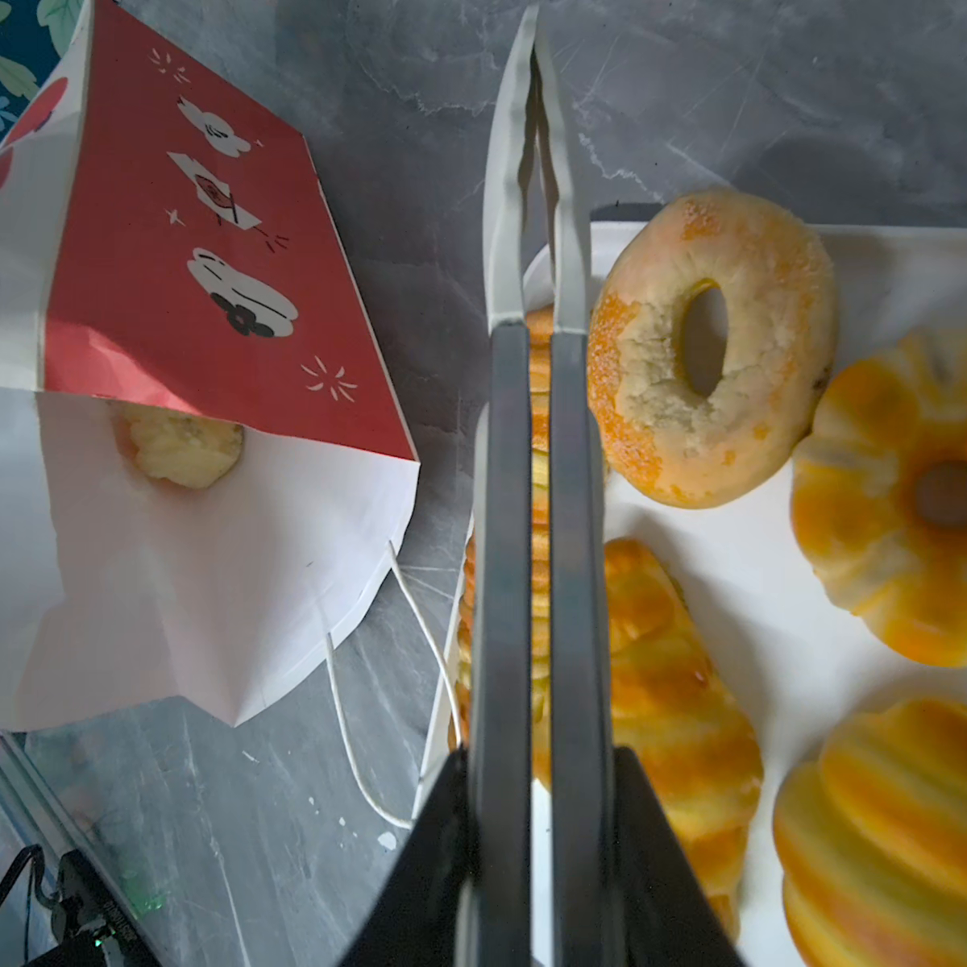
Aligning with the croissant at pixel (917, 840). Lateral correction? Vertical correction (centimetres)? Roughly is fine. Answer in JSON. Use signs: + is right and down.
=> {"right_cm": 10, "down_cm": 5}
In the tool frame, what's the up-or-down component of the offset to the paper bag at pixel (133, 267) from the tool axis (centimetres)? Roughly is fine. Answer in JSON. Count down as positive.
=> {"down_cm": -6}
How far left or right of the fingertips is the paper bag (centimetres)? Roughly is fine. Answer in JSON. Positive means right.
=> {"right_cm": -12}
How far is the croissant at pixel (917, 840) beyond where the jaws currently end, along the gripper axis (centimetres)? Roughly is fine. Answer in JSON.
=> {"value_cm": 2}
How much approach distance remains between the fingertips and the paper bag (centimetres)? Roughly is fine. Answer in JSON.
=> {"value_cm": 11}
